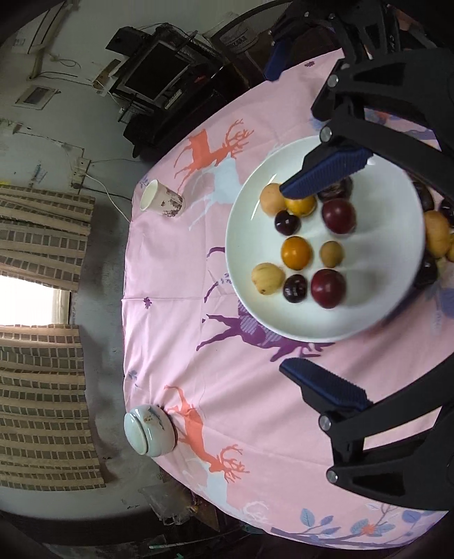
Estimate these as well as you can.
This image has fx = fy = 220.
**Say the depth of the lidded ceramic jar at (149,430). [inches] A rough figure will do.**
14 inches

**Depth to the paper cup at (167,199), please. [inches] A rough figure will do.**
16 inches

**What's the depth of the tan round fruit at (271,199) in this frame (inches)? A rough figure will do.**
10 inches

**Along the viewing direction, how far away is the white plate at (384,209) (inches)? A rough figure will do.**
7 inches

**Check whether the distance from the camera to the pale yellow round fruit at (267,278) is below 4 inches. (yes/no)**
no

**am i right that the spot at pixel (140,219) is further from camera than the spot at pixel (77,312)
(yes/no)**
no

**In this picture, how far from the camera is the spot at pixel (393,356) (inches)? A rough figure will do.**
6 inches

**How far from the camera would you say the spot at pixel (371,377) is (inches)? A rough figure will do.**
7 inches

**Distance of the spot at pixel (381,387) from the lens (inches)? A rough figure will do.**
6 inches

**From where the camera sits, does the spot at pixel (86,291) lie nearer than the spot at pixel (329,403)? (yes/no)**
no

